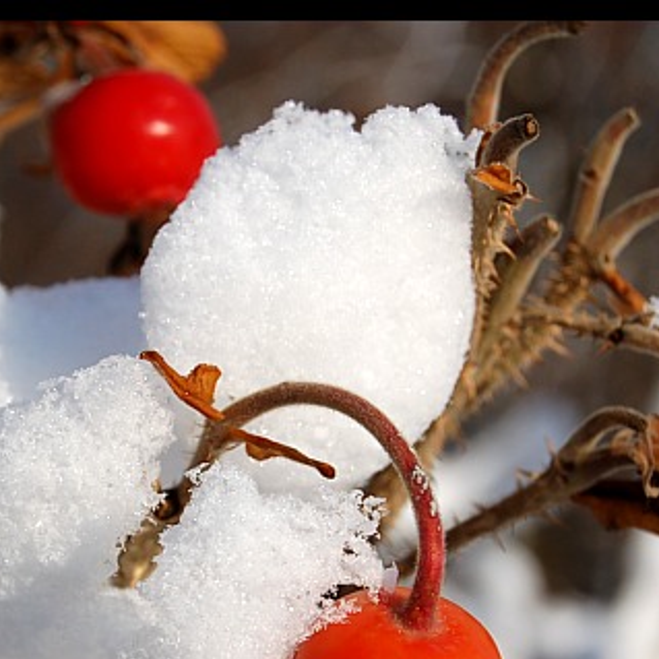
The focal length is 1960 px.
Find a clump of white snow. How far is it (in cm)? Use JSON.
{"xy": [323, 273], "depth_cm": 21.9}
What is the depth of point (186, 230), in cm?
22.0
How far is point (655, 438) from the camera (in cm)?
23.1
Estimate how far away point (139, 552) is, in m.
0.223
